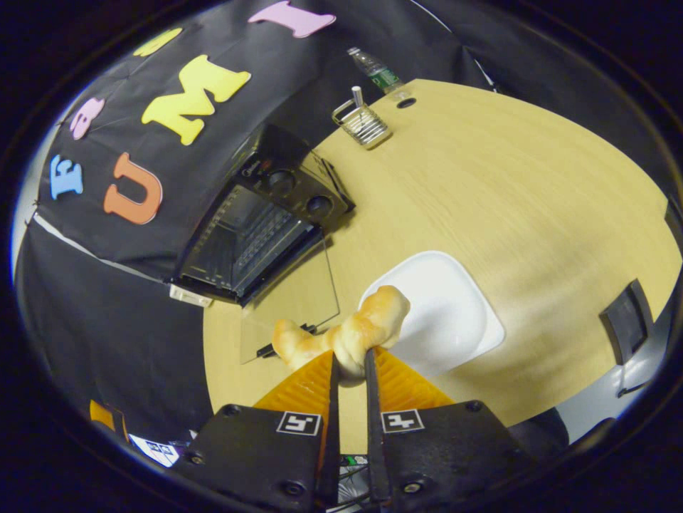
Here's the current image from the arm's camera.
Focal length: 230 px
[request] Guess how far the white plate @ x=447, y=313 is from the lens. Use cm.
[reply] Approximately 20.3 centimetres
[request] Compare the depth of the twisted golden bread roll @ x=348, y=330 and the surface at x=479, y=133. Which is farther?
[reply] The surface at x=479, y=133
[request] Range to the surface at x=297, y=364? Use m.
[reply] Approximately 0.132 metres
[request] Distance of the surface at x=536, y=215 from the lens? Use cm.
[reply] Approximately 17.4 centimetres
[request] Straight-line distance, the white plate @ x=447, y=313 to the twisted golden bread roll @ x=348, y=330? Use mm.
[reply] Approximately 124 millimetres
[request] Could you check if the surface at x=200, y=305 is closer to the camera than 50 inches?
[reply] Yes
